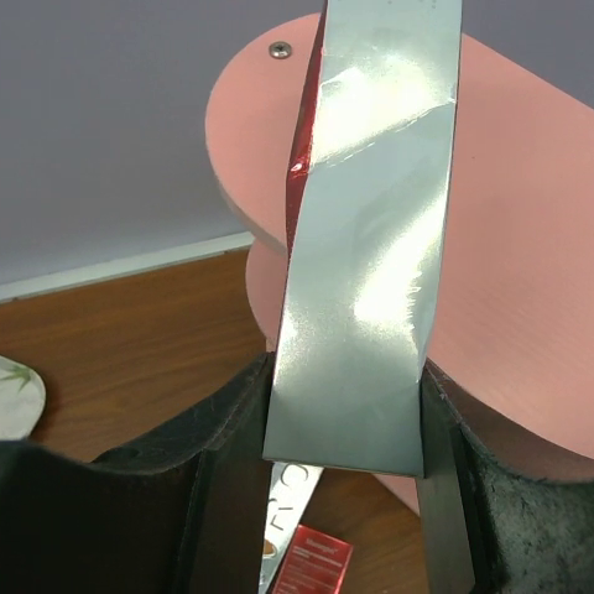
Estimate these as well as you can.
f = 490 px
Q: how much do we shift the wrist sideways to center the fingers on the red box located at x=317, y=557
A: Looks like 2.7 centimeters to the left.
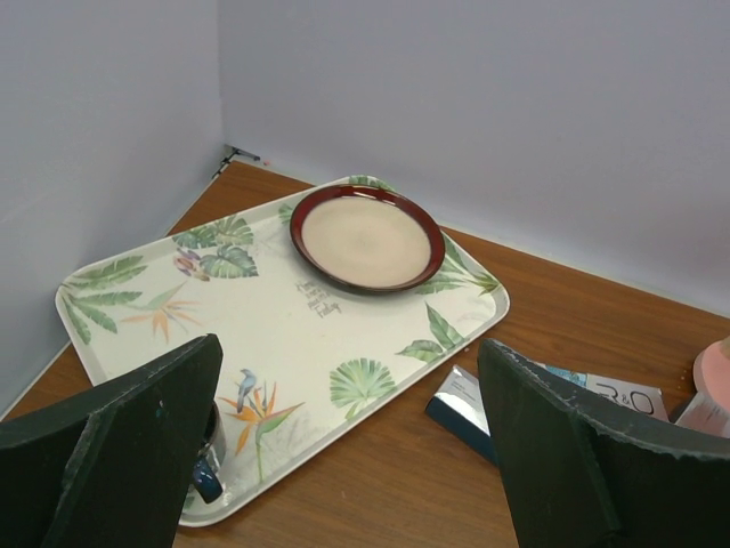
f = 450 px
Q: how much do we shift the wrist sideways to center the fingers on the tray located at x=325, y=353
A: Looks like 4.0 centimeters to the left.
